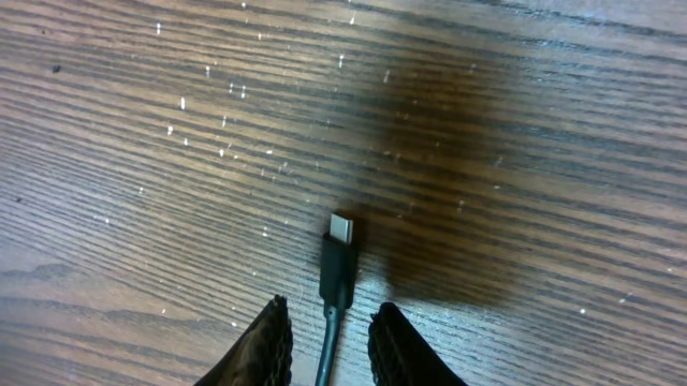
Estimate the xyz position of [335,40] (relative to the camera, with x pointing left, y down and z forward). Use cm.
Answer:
(0.1, -4.0, 9.1)

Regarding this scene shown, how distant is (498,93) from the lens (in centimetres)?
8.3

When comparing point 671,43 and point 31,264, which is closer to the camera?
point 671,43

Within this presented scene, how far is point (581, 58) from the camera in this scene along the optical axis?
3.01 inches

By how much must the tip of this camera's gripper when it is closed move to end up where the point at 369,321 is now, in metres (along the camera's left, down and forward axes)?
(-0.009, 0.007, 0.016)

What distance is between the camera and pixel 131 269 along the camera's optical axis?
0.447ft

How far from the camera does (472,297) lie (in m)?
0.10

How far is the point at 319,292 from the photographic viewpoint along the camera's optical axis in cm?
11.3

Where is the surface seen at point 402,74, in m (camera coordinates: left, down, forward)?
(-0.016, -0.030, 0.088)

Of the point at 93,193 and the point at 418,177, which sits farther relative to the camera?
the point at 93,193

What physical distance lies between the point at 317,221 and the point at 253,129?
34 millimetres

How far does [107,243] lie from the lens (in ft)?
0.45

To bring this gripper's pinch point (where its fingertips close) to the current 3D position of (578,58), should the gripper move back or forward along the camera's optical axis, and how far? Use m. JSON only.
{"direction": "back", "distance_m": 0.018}

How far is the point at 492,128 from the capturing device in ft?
0.28

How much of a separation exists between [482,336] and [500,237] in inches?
1.23

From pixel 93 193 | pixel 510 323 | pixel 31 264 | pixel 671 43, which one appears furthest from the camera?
pixel 31 264

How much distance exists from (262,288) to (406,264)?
0.05m

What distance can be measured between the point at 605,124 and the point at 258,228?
9.8 cm

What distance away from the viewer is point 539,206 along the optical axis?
0.286 ft

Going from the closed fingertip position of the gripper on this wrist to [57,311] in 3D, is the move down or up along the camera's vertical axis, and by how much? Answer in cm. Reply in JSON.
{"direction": "down", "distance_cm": 2.0}

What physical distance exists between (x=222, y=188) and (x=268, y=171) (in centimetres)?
1.8

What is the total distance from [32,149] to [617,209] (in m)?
0.20

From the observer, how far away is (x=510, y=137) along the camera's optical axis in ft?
0.28

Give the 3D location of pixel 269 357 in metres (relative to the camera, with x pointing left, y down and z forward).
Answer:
(0.013, 0.031, 0.064)

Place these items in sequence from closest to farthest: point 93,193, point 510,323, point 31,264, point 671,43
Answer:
1. point 671,43
2. point 510,323
3. point 93,193
4. point 31,264

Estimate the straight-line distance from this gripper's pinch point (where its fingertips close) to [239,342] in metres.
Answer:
0.03

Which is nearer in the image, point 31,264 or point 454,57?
point 454,57
